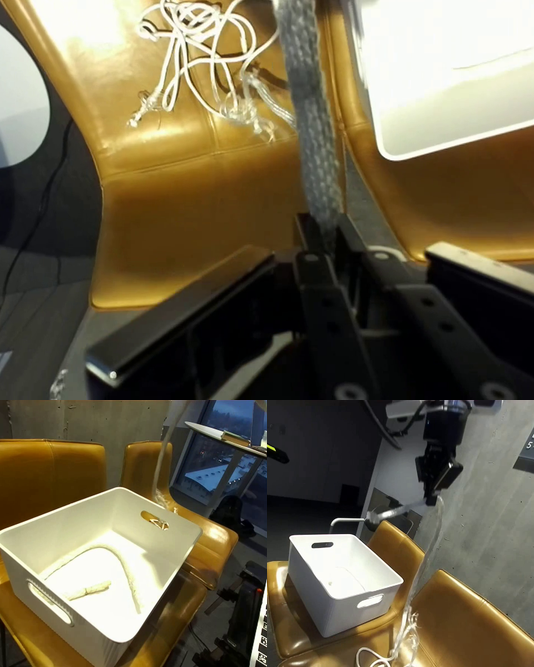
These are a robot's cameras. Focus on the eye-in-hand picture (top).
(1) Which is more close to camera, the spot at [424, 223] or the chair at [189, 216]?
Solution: spot at [424, 223]
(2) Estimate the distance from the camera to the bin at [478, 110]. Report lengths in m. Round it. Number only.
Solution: 0.56
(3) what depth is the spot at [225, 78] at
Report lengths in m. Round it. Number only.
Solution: 0.64
